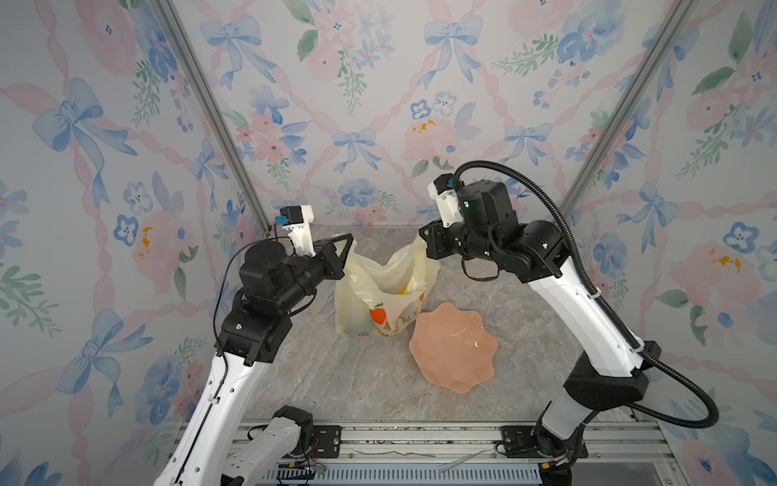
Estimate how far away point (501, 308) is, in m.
1.008
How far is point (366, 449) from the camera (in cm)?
74.5
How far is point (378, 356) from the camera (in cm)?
90.3
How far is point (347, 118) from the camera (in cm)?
94.4
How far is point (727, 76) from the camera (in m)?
0.631
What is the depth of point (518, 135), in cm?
99.4
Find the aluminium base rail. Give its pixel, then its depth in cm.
(373, 453), 74.4 cm
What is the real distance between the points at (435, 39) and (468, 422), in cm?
101.0
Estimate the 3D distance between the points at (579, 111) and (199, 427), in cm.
118.8
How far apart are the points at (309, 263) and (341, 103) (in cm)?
61.8
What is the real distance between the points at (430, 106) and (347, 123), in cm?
26.5
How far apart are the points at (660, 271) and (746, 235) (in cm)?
21.4
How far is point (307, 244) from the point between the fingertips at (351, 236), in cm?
10.9
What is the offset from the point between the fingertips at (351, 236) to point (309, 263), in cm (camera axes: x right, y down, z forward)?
-5.9, 5.3, -9.0
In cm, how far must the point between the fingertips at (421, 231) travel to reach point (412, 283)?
16.3
